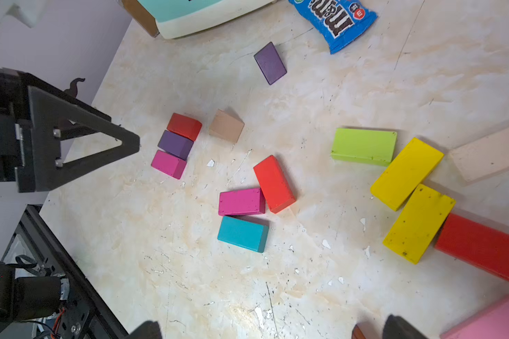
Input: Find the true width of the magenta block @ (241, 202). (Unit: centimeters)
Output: Roughly 3.0 cm.
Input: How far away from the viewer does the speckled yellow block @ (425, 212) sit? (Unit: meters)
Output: I'd say 0.201 m.
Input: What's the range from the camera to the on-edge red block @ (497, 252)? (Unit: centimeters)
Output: It's roughly 17.6 cm from the lens.
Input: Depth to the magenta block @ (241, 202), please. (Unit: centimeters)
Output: The camera is 28.8 cm from the magenta block @ (241, 202).
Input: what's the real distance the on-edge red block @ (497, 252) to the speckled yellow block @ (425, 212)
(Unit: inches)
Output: The distance is about 2.1 in.
